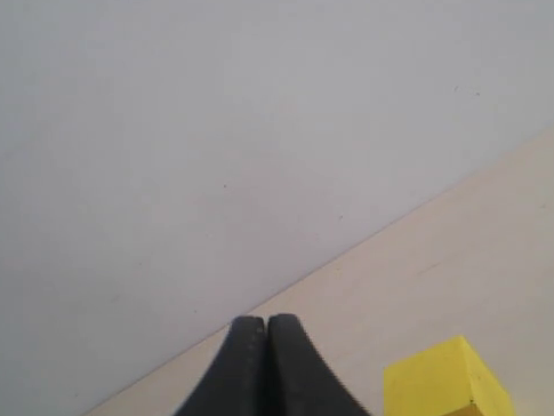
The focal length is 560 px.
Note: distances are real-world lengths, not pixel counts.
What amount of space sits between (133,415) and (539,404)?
0.518m

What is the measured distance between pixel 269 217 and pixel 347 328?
19.4cm

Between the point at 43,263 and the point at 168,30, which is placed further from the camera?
the point at 43,263

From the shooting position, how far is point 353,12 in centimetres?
59.9

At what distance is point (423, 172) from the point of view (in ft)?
2.170

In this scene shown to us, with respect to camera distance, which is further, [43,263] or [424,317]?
[43,263]

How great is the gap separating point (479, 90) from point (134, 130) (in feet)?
1.293

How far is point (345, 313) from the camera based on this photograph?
57.8 cm

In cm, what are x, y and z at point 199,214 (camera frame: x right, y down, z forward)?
(-9.7, 0.8, 69.9)

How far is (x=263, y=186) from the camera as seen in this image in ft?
2.226

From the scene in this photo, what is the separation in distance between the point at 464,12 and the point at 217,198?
343 mm

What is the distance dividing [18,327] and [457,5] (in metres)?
0.687

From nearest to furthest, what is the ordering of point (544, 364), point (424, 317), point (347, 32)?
point (544, 364) < point (424, 317) < point (347, 32)

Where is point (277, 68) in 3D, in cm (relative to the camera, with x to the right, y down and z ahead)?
(0.0, -15.6, 62.5)

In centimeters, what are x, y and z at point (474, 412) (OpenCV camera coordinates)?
(9.9, 10.2, 29.0)

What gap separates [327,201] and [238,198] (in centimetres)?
10.8

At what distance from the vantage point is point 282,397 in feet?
0.286

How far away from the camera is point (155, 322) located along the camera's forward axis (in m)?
0.763

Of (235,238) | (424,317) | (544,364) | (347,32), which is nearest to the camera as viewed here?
(544,364)

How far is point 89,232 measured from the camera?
2.357 ft

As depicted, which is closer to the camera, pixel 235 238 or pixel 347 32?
pixel 347 32

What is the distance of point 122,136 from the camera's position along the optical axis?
66.9cm

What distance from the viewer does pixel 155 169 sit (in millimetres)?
683
